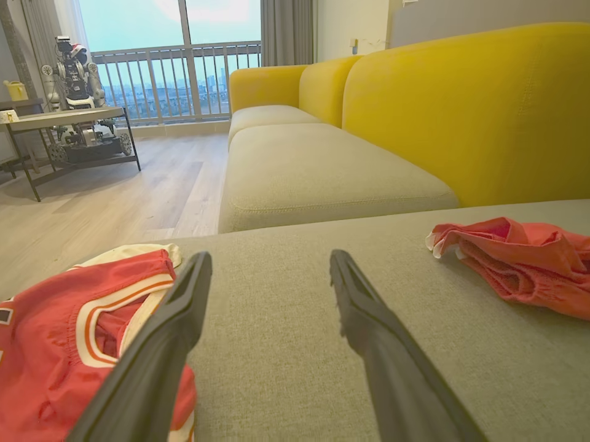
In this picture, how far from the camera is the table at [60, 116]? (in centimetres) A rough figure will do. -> Approximately 171 cm.
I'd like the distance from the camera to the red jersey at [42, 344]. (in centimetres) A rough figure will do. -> 21 cm, roughly.
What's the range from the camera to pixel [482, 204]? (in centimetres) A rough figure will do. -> That's 74 cm.
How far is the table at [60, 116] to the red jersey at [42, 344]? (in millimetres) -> 2081 mm or so.
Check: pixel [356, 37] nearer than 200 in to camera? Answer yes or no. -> yes
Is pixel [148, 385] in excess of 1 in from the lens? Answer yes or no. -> yes
